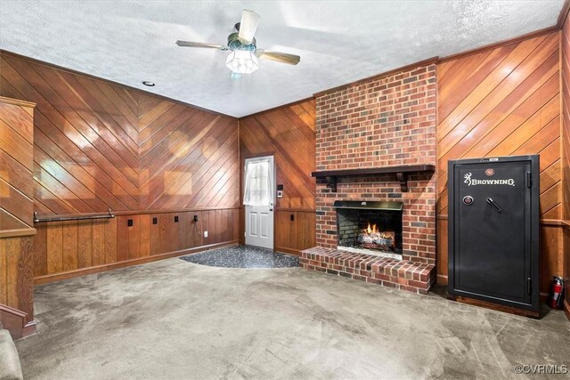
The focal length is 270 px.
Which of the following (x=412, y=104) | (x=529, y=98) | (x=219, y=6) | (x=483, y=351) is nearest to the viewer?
(x=483, y=351)

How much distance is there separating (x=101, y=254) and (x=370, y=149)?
426 centimetres

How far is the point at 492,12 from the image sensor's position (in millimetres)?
2549

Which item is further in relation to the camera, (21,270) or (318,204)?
(318,204)

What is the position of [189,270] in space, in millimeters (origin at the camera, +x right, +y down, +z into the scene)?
(-1449, 1213, 4094)

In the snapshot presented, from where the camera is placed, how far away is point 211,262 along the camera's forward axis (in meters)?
4.48

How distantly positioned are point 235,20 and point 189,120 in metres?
2.86

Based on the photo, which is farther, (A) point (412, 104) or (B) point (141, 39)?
(A) point (412, 104)

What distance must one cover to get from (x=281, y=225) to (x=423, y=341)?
339 cm

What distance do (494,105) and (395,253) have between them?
7.13 ft

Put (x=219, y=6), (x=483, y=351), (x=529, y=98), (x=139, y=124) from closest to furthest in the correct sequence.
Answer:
(x=483, y=351)
(x=219, y=6)
(x=529, y=98)
(x=139, y=124)

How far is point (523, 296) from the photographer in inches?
98.6

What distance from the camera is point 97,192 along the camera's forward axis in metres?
3.98

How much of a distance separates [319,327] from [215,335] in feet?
2.90

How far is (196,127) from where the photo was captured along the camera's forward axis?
526cm

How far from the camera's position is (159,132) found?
4.71 meters

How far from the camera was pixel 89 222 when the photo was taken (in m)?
3.89

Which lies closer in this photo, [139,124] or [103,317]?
[103,317]

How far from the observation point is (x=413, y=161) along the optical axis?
3.57 meters

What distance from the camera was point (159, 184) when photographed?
15.5ft

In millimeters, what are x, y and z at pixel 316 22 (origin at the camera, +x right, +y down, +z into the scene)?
(315, -1668, 2695)

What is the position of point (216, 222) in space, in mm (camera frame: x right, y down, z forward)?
(-1417, 685, 5625)

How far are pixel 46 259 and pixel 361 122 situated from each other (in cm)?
470
